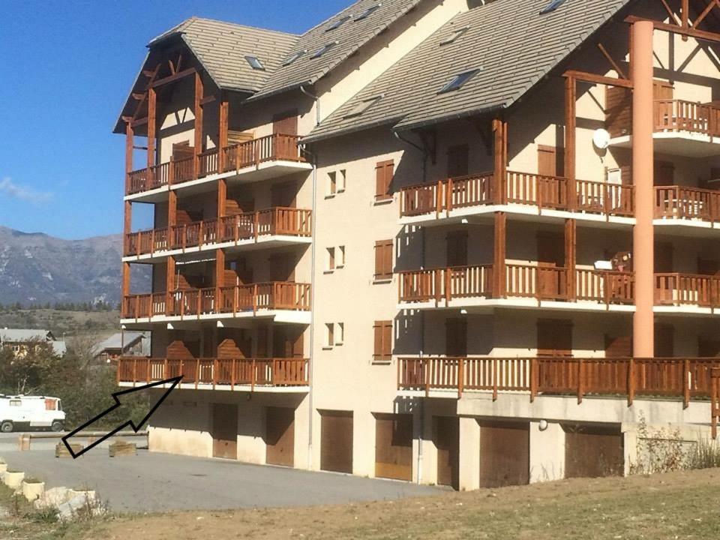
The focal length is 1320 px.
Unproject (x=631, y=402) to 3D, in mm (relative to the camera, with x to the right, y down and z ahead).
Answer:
(6212, 3025, 30078)

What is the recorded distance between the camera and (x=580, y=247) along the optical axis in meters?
39.0

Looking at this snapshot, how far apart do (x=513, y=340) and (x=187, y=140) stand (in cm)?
2206

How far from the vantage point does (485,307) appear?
37062mm

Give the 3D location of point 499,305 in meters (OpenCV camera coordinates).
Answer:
(3.83, 0.97, 36.00)

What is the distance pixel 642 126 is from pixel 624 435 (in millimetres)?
12053

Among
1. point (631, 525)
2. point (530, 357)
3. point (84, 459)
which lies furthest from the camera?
point (84, 459)

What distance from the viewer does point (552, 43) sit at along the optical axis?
3781 cm

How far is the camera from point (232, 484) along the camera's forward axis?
37.8 metres

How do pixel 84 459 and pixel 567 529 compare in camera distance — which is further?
pixel 84 459

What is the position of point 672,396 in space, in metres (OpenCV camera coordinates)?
(6.95, 2.81, 29.30)

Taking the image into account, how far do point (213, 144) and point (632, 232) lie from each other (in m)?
20.0

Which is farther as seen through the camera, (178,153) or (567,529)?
(178,153)

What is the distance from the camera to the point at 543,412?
3322cm

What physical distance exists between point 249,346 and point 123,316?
325 inches

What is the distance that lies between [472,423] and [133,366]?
22.7m

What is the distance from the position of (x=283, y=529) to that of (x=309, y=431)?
2515cm

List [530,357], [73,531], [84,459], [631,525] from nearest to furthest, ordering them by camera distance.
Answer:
[631,525] → [73,531] → [530,357] → [84,459]

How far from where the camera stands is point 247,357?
162 feet

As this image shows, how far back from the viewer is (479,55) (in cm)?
4184

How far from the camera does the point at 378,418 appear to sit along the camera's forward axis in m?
42.4

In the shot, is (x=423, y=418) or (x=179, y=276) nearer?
(x=423, y=418)

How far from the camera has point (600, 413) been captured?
31.2 metres
